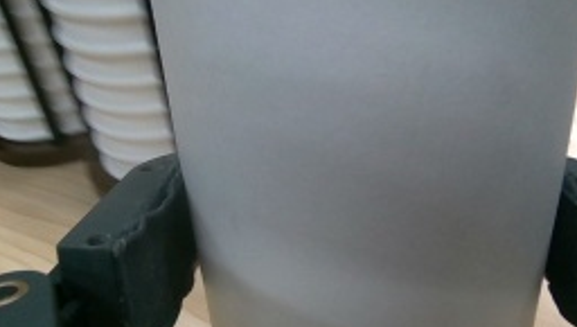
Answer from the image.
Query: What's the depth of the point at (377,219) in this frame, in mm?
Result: 63 mm
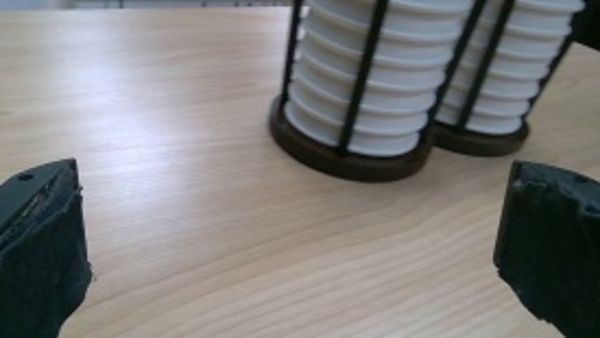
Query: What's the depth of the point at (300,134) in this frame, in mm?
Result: 291 mm
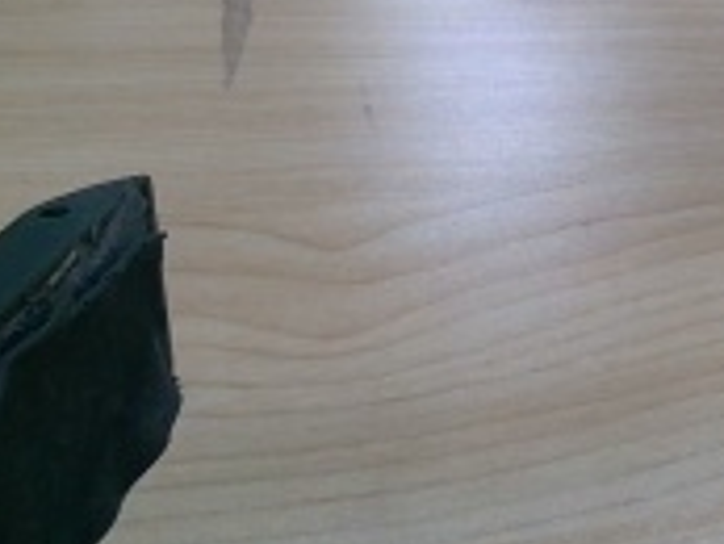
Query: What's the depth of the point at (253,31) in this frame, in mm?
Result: 267 mm
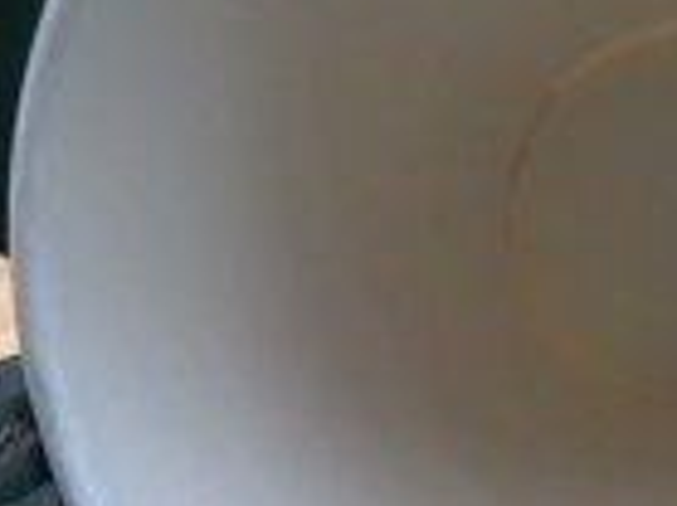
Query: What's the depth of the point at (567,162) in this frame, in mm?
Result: 122 mm
